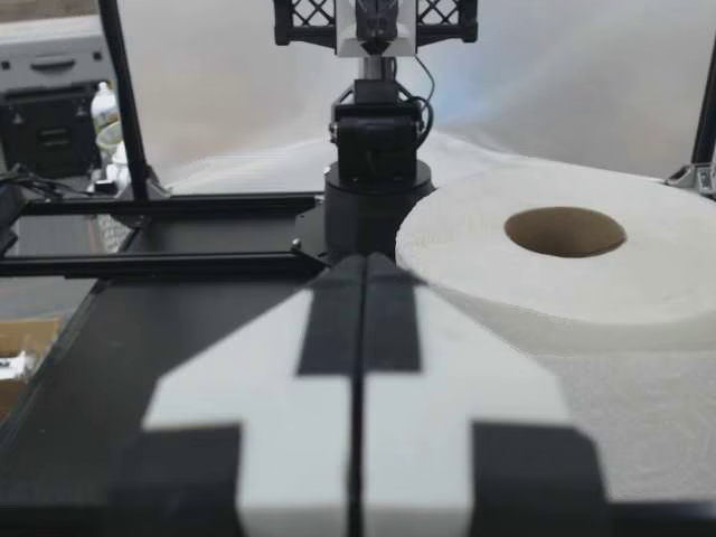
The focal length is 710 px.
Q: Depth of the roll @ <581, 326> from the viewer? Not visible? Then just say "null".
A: Depth: 21.5 cm.
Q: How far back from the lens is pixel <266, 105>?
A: Maybe 114.5 cm.
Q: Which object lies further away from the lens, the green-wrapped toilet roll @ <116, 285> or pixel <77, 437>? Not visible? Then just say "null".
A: null
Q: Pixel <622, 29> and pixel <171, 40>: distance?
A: 67.1 cm or so.
